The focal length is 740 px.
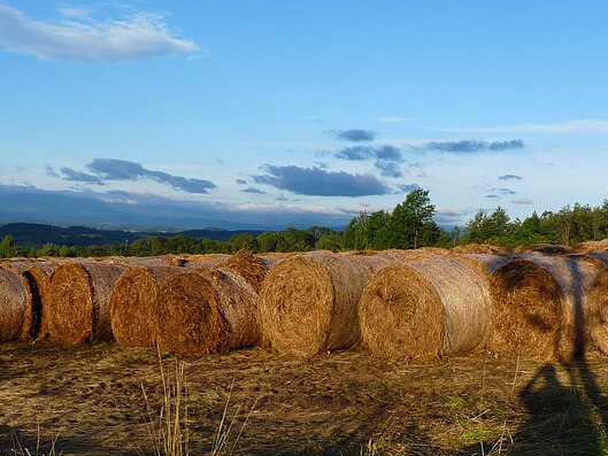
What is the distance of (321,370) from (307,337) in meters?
1.40

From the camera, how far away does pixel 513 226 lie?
63504 millimetres

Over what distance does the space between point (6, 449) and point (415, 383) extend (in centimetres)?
487

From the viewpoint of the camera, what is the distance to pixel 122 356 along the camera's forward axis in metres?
12.0

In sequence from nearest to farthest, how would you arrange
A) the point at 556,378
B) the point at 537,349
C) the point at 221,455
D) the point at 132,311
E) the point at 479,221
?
the point at 221,455
the point at 556,378
the point at 537,349
the point at 132,311
the point at 479,221

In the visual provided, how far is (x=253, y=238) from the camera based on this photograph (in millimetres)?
59842

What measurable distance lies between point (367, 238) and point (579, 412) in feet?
160

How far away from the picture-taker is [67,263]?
1410cm

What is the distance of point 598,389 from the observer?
28.3ft

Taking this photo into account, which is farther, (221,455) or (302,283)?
(302,283)

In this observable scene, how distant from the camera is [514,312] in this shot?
11457mm

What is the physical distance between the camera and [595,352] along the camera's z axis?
11591 millimetres

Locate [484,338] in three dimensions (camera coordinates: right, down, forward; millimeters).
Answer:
(2872, 1756, 11665)

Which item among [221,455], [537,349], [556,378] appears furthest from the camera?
[537,349]

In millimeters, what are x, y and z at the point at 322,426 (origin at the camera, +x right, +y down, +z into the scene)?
(177, 1896, 7041)

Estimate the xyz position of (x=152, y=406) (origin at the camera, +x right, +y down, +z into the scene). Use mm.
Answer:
(-1653, 1946, 8132)

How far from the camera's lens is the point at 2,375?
412 inches

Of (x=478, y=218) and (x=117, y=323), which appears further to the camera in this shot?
(x=478, y=218)

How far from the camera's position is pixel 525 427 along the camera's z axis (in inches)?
264

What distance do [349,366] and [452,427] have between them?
3.94 m

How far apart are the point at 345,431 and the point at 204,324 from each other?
543 centimetres

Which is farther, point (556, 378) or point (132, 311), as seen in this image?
point (132, 311)

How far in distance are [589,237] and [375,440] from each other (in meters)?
65.2
